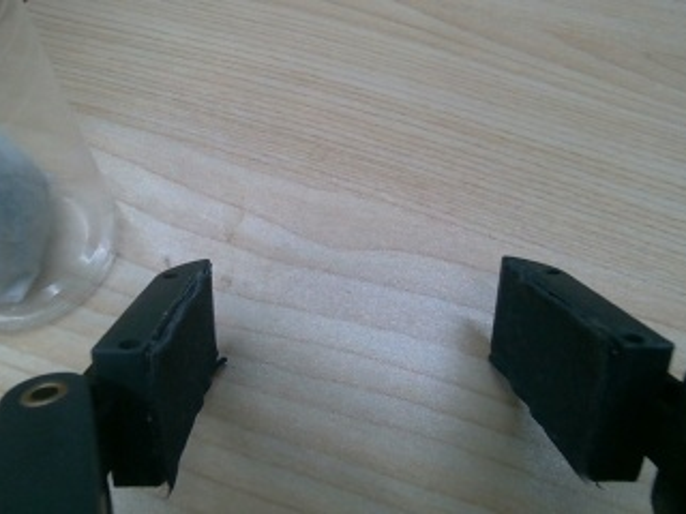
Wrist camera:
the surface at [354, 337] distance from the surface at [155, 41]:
128 millimetres.
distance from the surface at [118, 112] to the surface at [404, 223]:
95 millimetres.
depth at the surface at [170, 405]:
67 millimetres.
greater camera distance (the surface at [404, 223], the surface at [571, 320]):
The surface at [404, 223].
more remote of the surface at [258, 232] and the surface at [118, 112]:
The surface at [118, 112].
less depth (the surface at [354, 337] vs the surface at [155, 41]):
The surface at [354, 337].
